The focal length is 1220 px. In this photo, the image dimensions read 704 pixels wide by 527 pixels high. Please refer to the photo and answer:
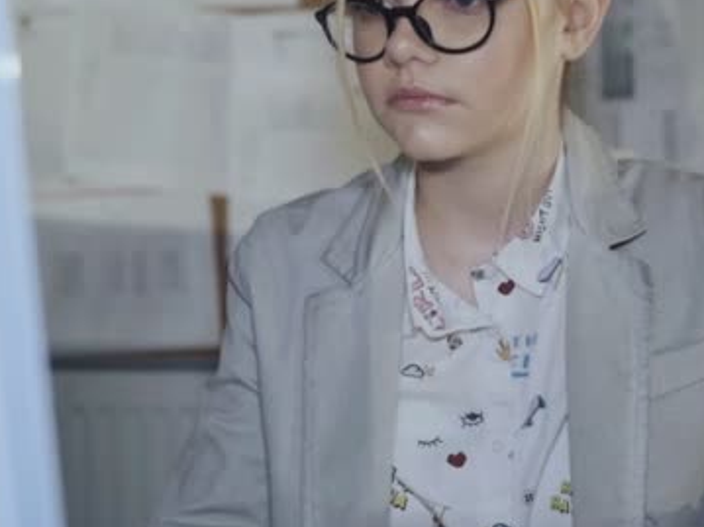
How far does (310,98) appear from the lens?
2.00m

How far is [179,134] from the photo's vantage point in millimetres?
2015

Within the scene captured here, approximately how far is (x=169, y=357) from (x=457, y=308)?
1.00 metres

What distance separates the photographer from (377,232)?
1.22 metres

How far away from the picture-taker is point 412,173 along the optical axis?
4.12 feet

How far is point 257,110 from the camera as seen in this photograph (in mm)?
2015

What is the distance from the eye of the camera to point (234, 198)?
2020mm

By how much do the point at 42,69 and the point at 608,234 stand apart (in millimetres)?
1187

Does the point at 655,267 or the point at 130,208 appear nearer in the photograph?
the point at 655,267

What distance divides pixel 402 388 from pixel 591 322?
0.19m

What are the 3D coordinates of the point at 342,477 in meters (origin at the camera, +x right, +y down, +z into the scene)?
(-0.01, 0.20, 1.15)

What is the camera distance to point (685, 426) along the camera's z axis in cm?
110

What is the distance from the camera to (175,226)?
2039 mm

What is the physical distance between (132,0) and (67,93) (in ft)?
0.61

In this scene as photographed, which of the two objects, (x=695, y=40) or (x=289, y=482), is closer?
(x=289, y=482)

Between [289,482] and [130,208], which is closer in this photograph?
[289,482]

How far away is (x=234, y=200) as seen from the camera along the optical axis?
6.63 feet

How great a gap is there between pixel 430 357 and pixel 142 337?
1.01m

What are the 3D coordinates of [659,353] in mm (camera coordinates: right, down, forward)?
(279, 82, 1113)

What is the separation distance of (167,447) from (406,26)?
3.96 feet

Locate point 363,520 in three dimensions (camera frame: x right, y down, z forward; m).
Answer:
(0.01, 0.24, 1.14)
